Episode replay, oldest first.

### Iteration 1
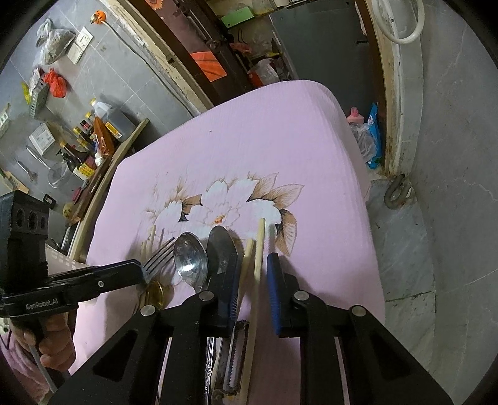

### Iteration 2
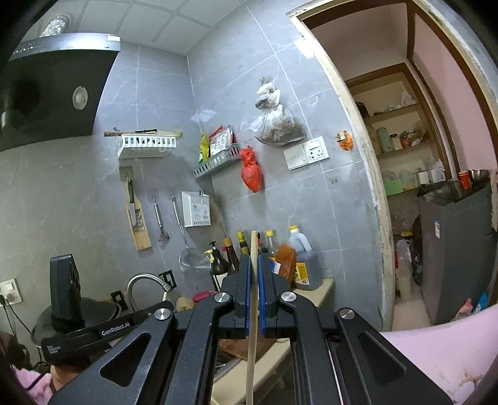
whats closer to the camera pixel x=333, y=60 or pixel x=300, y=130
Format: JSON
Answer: {"result": "pixel x=300, y=130"}
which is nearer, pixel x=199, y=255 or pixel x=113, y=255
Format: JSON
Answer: {"result": "pixel x=113, y=255"}
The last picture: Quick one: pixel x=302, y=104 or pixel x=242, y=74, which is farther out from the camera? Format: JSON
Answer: {"result": "pixel x=242, y=74"}
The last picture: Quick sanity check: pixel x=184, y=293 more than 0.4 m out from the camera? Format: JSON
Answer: {"result": true}
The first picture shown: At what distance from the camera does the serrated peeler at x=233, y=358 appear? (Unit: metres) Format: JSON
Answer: {"result_m": 0.083}
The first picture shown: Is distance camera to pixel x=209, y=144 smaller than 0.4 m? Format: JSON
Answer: {"result": true}
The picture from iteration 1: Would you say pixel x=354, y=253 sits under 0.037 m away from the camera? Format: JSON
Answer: {"result": false}
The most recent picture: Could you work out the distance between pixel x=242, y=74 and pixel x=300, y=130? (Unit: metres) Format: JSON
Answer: {"result_m": 0.464}
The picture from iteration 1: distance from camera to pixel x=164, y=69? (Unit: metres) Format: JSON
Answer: {"result_m": 0.476}
